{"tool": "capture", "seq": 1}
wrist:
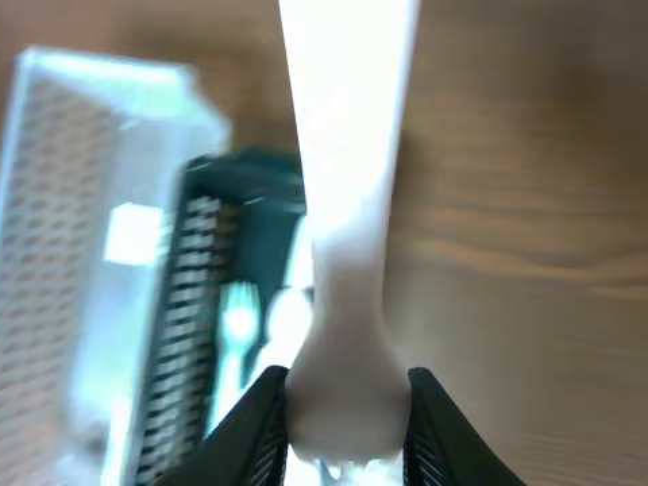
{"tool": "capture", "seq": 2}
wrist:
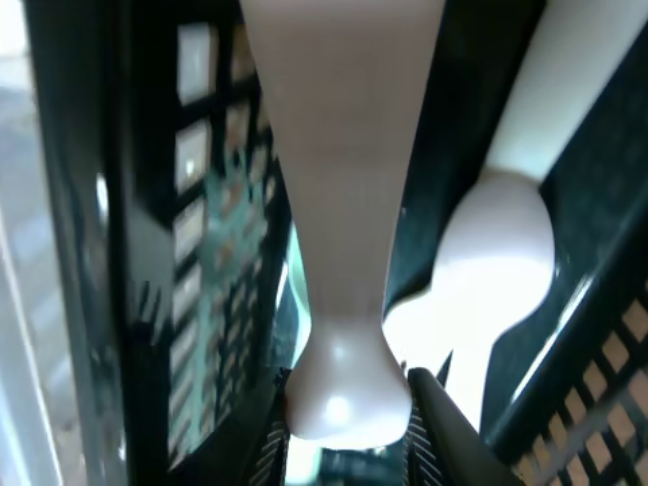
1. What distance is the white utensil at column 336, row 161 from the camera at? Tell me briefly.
7 centimeters, roughly.
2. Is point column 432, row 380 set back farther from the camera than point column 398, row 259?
no
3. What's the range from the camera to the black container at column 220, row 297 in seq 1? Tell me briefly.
Estimated at 35 centimeters.
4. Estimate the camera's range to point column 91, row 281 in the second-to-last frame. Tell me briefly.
It's roughly 38 centimeters from the lens.
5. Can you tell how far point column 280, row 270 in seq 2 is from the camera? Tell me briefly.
Looks like 14 centimeters.
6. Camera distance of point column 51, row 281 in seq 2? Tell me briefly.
The depth is 17 centimeters.
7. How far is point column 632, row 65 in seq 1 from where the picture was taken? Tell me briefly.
I'd say 30 centimeters.
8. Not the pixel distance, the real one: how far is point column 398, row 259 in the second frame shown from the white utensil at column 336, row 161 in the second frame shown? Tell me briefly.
Close to 7 centimeters.
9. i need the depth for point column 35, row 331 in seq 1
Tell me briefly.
I'd estimate 35 centimeters.
